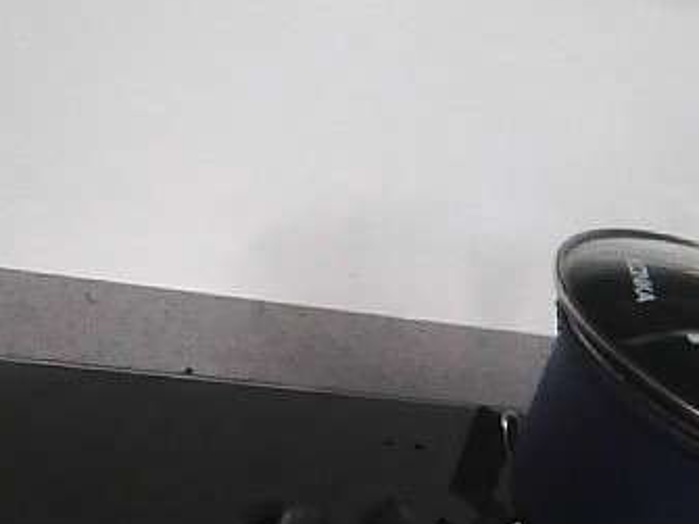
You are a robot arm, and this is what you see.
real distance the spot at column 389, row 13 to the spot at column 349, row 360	7.5 in
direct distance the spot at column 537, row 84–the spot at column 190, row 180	7.9 in
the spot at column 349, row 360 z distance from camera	22.9 in
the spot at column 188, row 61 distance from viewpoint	21.2 in
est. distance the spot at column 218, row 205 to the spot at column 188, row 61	3.3 in
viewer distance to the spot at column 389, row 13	21.4 in
